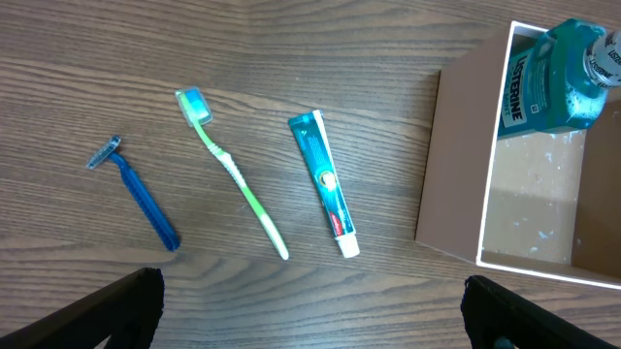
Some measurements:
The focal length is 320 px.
If someone meant to list the teal bottle at (564, 73) and the toothpaste from right to left but mistakenly went left to right, which would they name first, the toothpaste or the teal bottle at (564, 73)? Answer: the toothpaste
The arm nudges the toothpaste directly toward the teal bottle at (564, 73). In which image direction does the toothpaste move, left or right? Answer: right
Sorting objects by depth in ascending order, with depth measured from the camera, which comes first, the teal bottle at (564, 73) or the toothpaste? Answer: the teal bottle
Adding atmospheric haze in post, where far objects fade toward gray, which of the toothpaste or the teal bottle at (564, 73) would keep more of its original color? Answer: the teal bottle
